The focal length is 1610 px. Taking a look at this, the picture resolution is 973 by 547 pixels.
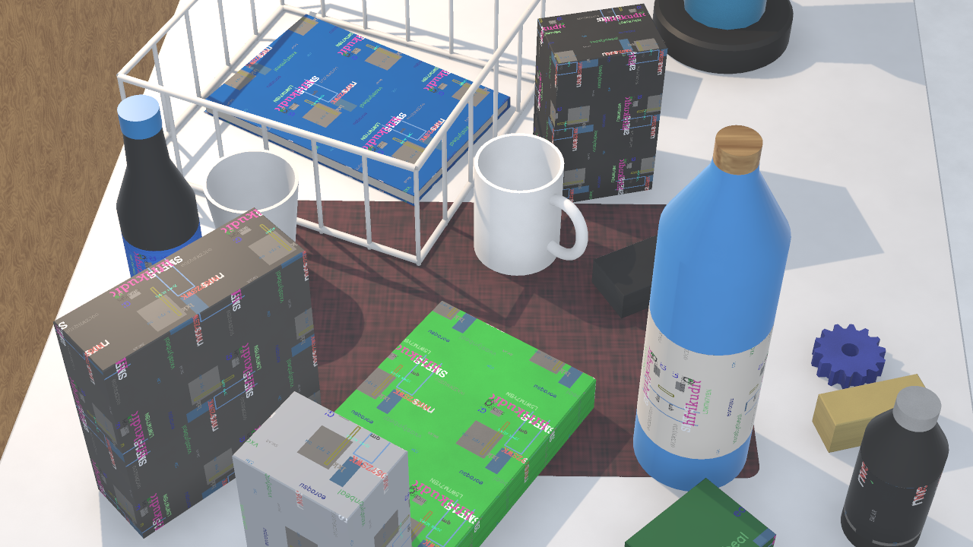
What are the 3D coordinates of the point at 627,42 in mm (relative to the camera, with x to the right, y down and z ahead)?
(117, -191, 1335)

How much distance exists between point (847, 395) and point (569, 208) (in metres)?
0.27

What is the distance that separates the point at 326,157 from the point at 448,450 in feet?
1.22

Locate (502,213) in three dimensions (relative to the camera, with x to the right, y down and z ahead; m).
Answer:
(0.013, -0.049, 1.321)

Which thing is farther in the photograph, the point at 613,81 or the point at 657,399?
the point at 613,81

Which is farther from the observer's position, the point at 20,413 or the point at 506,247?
the point at 506,247

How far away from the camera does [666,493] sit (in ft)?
3.97

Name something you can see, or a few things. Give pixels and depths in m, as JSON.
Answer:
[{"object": "box", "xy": [600, 98], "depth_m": 1.352}, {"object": "gear", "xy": [848, 356], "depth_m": 1.286}]

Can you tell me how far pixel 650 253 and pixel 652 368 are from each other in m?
0.22

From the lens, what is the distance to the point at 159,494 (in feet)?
3.81

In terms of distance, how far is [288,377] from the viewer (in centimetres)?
119.2

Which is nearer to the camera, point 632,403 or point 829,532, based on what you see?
point 829,532

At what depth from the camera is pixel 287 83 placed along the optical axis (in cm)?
152.5

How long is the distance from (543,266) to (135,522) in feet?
1.34

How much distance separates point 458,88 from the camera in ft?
4.99

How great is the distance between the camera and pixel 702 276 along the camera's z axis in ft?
3.45

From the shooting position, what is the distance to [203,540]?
1178mm

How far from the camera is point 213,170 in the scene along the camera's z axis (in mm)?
1311
